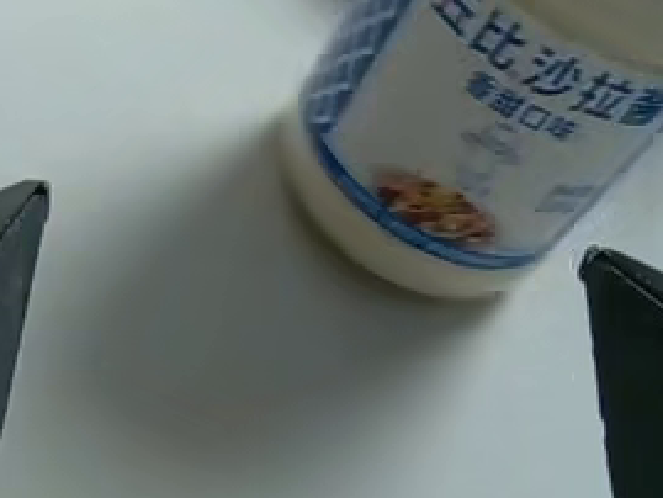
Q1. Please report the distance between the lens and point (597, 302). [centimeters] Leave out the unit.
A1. 12.1

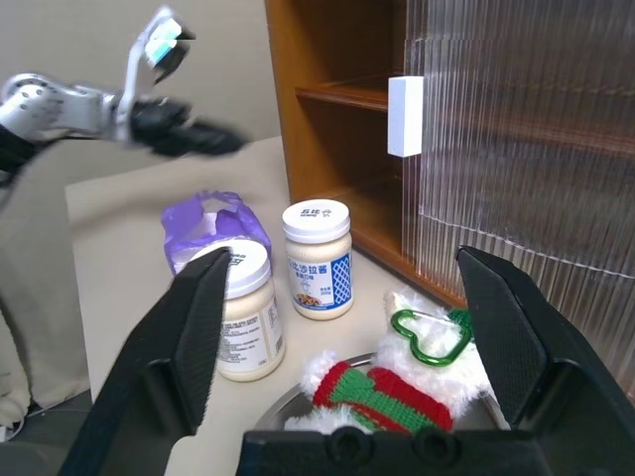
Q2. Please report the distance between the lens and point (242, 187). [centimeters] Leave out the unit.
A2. 59.2

